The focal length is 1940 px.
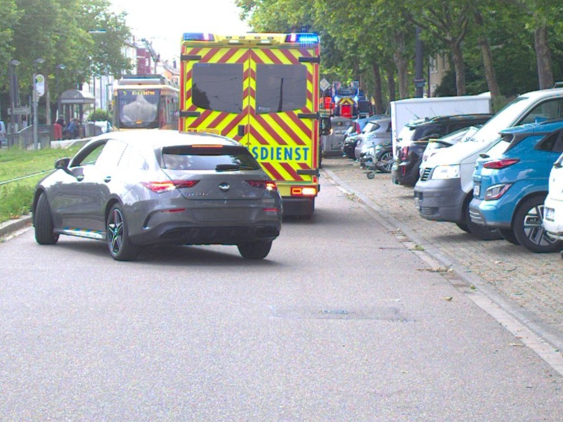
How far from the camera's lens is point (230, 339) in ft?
45.6

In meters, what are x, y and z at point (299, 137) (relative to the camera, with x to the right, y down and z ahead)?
(0.28, -1.11, 29.72)

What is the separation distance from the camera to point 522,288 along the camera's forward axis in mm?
18409

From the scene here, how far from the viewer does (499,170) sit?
22809mm

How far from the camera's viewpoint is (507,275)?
19660mm

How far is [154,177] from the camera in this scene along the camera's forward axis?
21.3 meters

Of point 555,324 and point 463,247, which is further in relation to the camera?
point 463,247

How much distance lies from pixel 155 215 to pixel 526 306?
561 cm

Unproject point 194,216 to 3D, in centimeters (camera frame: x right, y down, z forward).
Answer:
(-93, 6, 2090)

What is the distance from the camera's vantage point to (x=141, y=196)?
70.4 ft

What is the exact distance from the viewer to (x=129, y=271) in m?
19.9

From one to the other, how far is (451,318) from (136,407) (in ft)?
18.6

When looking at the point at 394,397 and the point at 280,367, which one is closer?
the point at 394,397

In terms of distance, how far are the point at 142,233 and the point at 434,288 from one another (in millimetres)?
4035

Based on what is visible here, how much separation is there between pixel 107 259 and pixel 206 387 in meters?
10.3

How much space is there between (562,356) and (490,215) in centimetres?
1005

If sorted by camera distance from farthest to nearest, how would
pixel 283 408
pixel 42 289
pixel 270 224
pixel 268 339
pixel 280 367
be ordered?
pixel 270 224, pixel 42 289, pixel 268 339, pixel 280 367, pixel 283 408

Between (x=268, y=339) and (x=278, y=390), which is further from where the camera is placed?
(x=268, y=339)

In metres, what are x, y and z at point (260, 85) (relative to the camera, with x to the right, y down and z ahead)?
(-0.33, -1.92, 29.80)

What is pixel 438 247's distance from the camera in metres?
24.7

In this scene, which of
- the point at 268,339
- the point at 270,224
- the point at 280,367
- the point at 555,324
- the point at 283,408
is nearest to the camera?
the point at 283,408

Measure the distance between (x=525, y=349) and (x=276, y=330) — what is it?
77.1 inches

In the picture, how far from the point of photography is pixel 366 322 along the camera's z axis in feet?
50.3
